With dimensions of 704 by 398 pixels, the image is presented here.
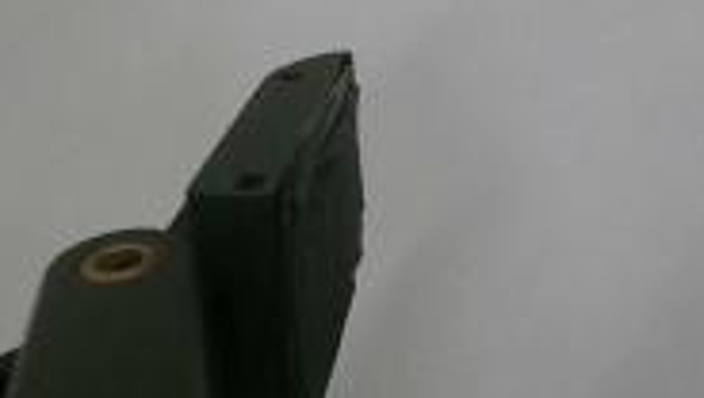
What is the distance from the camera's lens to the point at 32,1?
177mm

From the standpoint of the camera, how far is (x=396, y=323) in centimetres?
16.1

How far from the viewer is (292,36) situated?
0.581 ft

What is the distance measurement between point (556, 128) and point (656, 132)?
2.3cm

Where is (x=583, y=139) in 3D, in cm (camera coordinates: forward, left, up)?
(17.3, -5.0, 1.3)

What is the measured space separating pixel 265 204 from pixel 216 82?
100mm

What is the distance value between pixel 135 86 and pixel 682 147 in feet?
0.38

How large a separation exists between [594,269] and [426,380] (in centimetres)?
4.0

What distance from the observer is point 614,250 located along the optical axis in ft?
0.55

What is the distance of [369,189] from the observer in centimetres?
16.8

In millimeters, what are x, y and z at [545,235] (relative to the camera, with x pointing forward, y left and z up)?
(167, -39, -7)

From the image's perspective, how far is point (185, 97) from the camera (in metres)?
0.17

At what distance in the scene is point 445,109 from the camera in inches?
6.84

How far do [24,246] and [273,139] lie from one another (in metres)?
0.09

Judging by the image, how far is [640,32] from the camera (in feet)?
0.59

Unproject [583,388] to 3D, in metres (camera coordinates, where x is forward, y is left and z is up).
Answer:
(0.158, -0.045, -0.037)

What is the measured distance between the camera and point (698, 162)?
172 millimetres
